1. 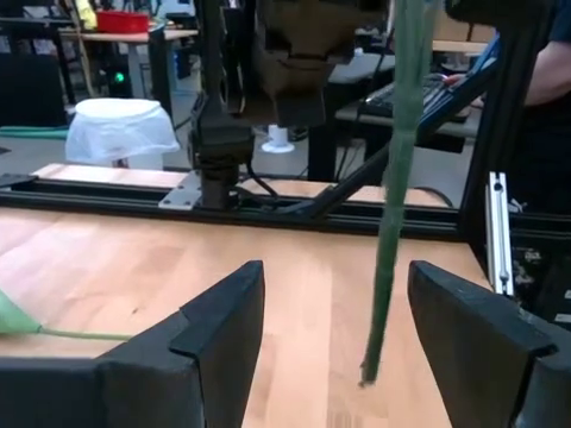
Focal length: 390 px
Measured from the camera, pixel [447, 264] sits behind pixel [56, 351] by 13 centimeters.
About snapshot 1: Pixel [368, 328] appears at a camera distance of 38 centimeters.
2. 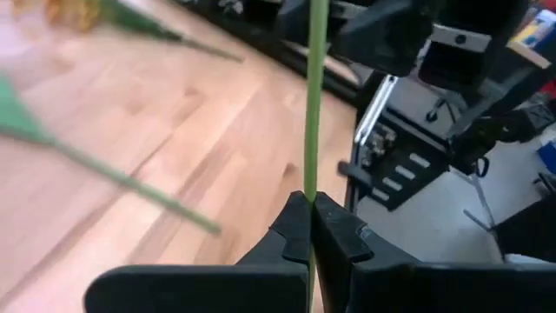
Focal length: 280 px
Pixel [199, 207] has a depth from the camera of 28 centimeters.
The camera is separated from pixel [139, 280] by 4 centimeters.
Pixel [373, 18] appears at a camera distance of 14 centimeters.
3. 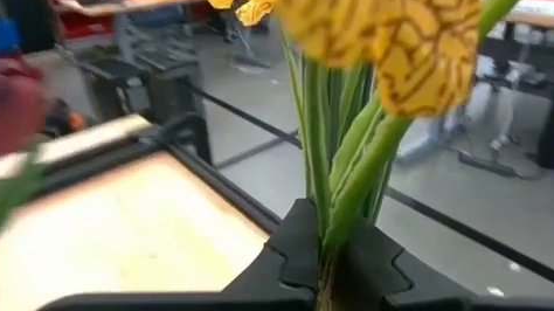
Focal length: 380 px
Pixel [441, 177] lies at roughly 197 centimeters from the camera.
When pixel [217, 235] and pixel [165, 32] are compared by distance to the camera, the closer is pixel [217, 235].
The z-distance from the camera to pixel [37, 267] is 46 centimeters.
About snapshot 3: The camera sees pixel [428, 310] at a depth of 5 centimeters.
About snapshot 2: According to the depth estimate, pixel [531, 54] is 197 centimeters from the camera.
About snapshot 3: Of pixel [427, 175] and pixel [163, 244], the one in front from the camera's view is pixel [163, 244].
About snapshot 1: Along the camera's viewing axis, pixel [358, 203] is 59 centimeters out.
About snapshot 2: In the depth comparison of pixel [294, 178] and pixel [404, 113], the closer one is pixel [294, 178].
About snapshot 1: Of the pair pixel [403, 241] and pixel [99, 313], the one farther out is pixel [403, 241].
